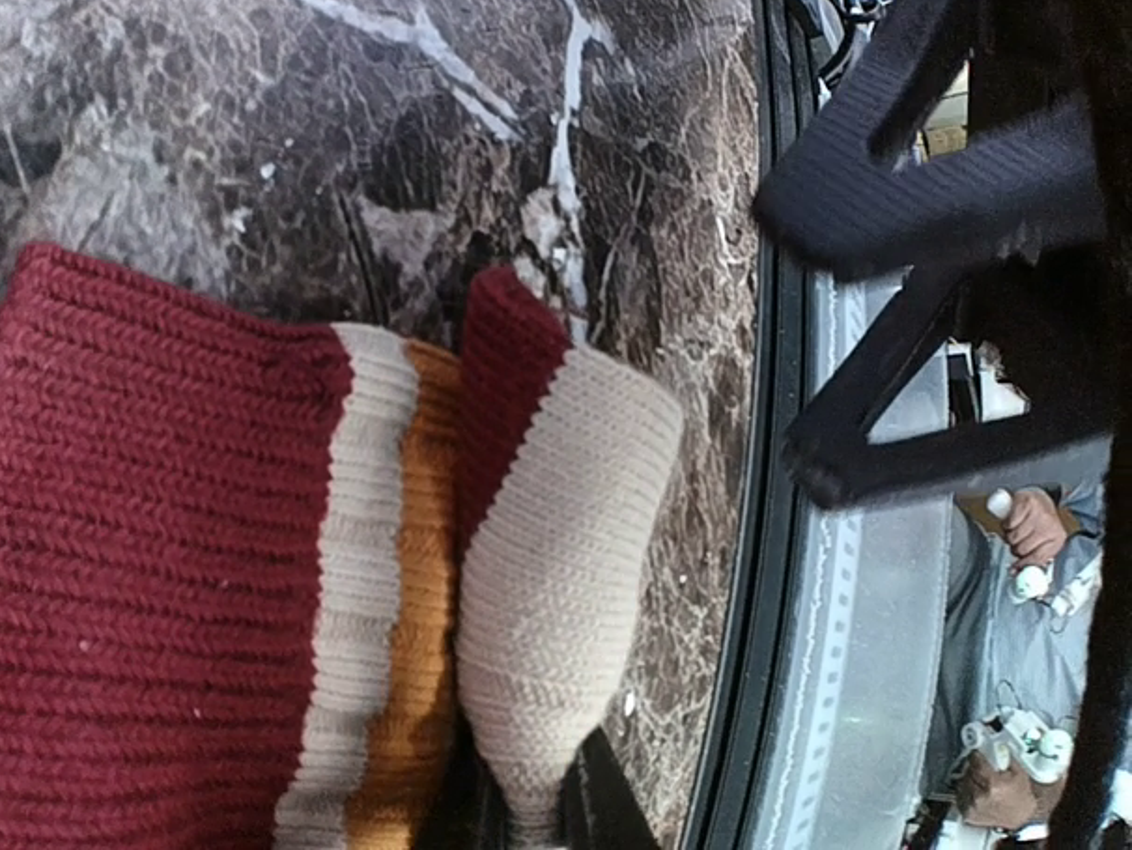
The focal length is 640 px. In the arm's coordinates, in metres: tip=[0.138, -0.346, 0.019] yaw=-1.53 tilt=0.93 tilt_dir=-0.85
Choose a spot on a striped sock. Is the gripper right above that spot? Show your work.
Striped sock: pixel (568, 447)
Going straight down, the gripper lands at: (480, 720)
Offset right in the image ≈ -0.009 m, ignoring height (the point only appears right of the landing spot because of the viewpoint)
Offset up in the image ≈ 0.044 m
Image right, in the arm's axes = (cos(yaw), sin(yaw)) = (cos(-1.53), sin(-1.53)) = (0.041, -0.999)
Image up, in the arm's axes = (-sin(yaw), cos(yaw)) = (0.999, 0.041)
Move = offset right × image right + offset up × image up = -0.009 × (0.041, -0.999) + 0.044 × (0.999, 0.041) = (0.044, 0.011) m
Goal = tip + move = (0.138, -0.346) + (0.044, 0.011) = (0.182, -0.335) m
Distance to move = √(0.044² + 0.011²) = 0.045 m
Lined up (within 0.02 m)? 0.045 ≥ 0.02, so no
